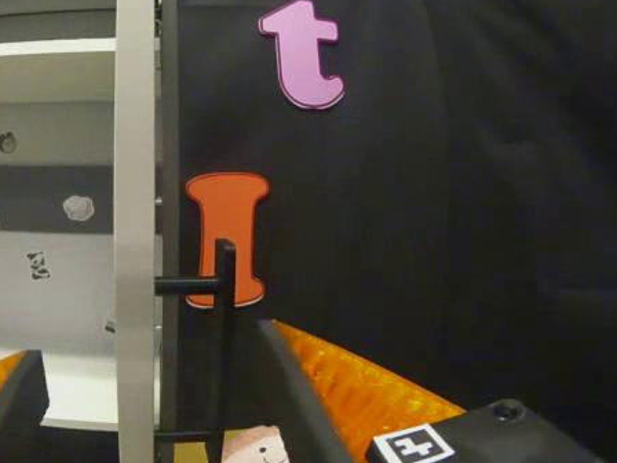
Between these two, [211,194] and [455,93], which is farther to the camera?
[455,93]

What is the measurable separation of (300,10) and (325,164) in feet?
1.202

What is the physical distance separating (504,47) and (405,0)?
27.3 centimetres

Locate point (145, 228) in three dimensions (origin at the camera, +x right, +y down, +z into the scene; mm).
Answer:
(-57, -1, 147)

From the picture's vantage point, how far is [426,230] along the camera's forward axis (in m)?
0.956

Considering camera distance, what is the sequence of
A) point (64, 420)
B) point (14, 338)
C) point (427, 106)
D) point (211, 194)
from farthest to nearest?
point (427, 106) → point (211, 194) → point (14, 338) → point (64, 420)

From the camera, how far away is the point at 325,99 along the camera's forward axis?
0.845 m

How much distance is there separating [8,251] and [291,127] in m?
0.563

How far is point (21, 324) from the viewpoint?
1.907 feet

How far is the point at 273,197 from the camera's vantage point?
2.690ft

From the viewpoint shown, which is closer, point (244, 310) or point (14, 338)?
point (14, 338)

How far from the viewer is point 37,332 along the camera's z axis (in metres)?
0.593

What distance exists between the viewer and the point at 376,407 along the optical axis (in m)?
0.108

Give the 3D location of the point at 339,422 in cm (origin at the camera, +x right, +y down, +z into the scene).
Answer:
(1.2, 5.4, 10.3)

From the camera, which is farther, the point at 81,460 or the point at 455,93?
the point at 455,93

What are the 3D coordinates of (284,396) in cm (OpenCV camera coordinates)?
(-0.3, 5.4, 12.1)

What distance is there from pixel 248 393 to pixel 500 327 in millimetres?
549

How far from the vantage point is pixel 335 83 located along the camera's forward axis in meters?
0.851

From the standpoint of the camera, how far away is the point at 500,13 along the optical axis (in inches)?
32.75

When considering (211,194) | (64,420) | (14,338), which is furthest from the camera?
(211,194)

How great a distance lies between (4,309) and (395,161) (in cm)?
80.0

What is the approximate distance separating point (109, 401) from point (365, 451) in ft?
1.497

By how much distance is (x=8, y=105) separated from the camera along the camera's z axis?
528 millimetres
